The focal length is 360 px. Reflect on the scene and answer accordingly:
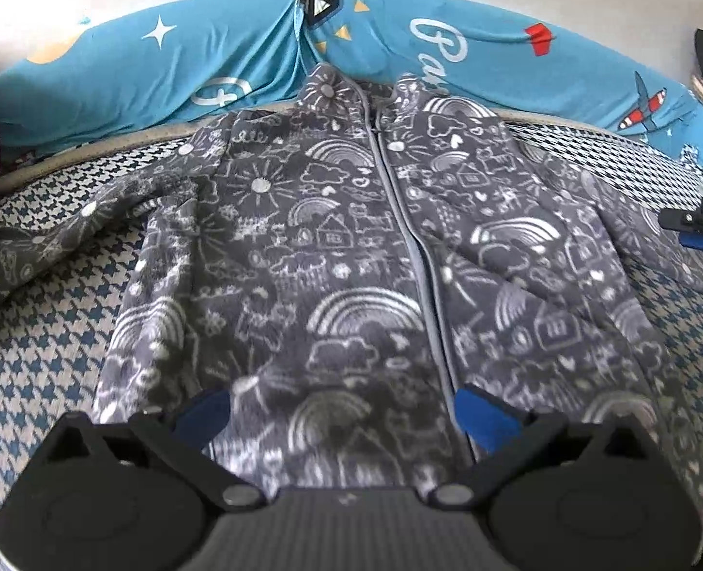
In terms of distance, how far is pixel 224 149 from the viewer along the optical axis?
0.973 ft

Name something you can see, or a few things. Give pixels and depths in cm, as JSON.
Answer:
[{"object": "blue bedding", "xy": [241, 58], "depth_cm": 36.3}, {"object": "grey patterned jacket", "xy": [362, 270], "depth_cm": 22.7}, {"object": "houndstooth bed cover", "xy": [47, 358], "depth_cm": 18.8}]

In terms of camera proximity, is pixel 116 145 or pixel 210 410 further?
pixel 116 145

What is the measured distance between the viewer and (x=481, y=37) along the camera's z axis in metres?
0.391

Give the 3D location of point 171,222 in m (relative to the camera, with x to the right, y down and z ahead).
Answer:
(-0.133, -0.048, 0.242)

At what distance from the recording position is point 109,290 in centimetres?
23.0

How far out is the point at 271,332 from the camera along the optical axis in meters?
0.202

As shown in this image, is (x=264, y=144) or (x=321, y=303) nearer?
(x=321, y=303)

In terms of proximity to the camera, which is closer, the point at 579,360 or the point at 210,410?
the point at 210,410

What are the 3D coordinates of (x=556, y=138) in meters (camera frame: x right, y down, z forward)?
(0.292, -0.214, 0.429)

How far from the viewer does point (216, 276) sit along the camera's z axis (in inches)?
8.76

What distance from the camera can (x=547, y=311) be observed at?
0.202 meters

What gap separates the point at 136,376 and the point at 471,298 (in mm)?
193

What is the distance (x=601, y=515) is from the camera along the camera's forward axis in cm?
4.4

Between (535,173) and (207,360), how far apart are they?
324 millimetres

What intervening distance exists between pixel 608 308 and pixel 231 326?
262 millimetres

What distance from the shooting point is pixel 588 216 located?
0.254m

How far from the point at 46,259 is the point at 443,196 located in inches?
13.31
